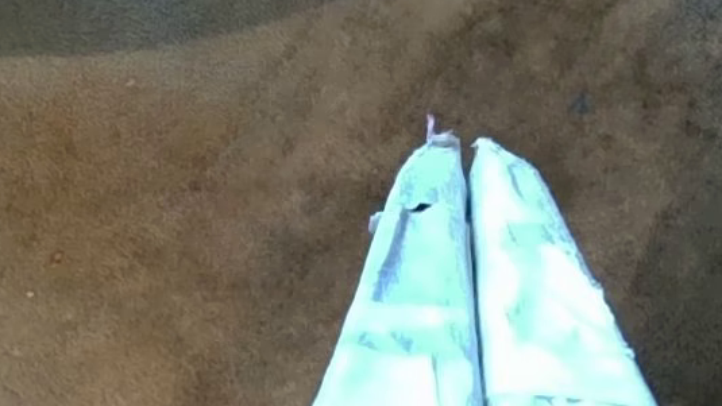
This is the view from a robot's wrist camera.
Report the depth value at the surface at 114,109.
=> Roughly 59.2 cm from the viewpoint.
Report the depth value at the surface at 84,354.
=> Roughly 60.8 cm from the viewpoint.
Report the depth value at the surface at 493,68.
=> Roughly 57.9 cm from the viewpoint.
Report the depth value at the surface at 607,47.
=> Roughly 57.5 cm from the viewpoint.
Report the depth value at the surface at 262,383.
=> Roughly 60.4 cm from the viewpoint.
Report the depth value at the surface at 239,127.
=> Roughly 59.0 cm from the viewpoint.
